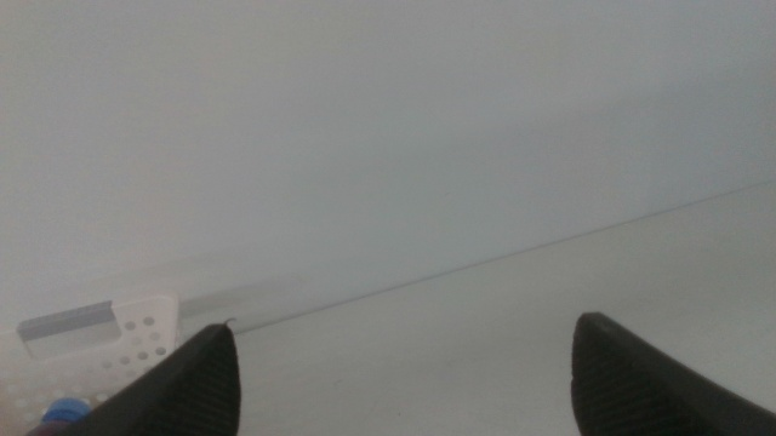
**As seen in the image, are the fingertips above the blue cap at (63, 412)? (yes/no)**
yes

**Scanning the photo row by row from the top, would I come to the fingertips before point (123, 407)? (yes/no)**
yes

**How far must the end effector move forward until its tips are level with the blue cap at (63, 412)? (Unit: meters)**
0.263 m

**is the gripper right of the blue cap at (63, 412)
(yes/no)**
yes

